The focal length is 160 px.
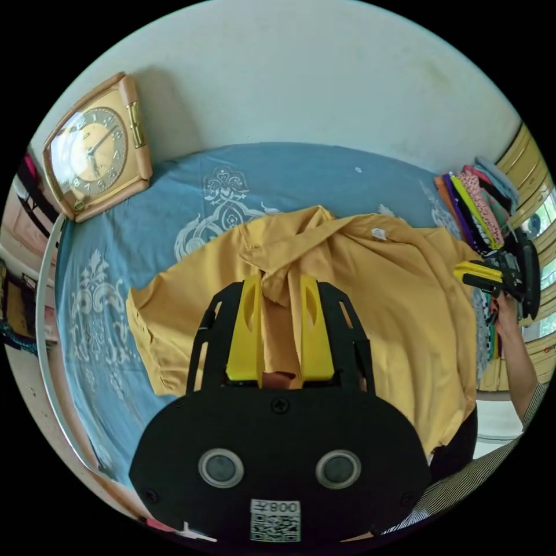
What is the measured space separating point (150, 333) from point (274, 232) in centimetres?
29.7

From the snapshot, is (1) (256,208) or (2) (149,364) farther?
(1) (256,208)

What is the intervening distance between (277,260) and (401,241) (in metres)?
0.288

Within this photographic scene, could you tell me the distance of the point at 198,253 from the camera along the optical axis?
292mm

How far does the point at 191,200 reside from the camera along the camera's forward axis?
326mm

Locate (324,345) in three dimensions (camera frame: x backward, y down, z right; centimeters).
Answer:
(-7.3, 3.0, 2.1)

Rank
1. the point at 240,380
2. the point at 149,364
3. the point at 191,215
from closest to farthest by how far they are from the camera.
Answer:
the point at 240,380 < the point at 149,364 < the point at 191,215

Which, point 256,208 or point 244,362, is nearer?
point 244,362

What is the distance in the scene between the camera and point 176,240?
297mm

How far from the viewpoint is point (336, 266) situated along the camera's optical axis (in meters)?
0.280

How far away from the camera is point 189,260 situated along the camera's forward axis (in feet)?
0.943

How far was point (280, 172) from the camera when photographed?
36.9 centimetres

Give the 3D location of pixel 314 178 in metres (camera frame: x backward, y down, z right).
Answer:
(-0.372, -0.274, 0.090)

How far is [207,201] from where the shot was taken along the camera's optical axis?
32.9 centimetres

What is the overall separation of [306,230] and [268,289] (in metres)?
0.136

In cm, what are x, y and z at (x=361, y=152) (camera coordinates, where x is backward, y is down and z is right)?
(-44.7, -48.9, 30.6)

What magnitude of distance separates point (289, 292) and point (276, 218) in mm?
152

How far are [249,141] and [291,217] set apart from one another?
360 millimetres

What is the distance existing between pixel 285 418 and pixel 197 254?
0.313 metres

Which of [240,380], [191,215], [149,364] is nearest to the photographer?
[240,380]

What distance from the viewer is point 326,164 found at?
396mm

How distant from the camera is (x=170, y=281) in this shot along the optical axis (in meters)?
0.272
